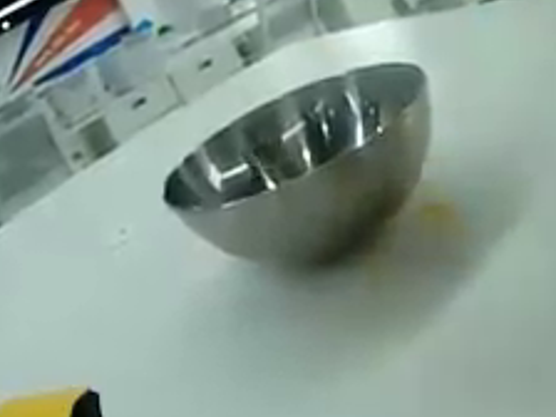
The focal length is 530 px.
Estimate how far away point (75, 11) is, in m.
5.703
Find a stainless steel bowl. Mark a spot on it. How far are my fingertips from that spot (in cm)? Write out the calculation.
Where the fingertips would meet: at (349, 350), depth ≈ 12.4 cm
Stainless steel bowl: at (286, 187), depth ≈ 28.1 cm
Forward = object depth − fingertip depth = 28.1 − 12.4 = 15.7 cm
Right of the fingertips ≈ -3.6 cm
Down from the fingertips ≈ -2.9 cm
Total distance = √(forward² + right² + down²) = √(15.7² + (-3.6)² + (-2.9)²) = 16.4 cm
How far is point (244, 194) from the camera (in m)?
0.397
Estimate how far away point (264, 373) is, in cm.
28.1
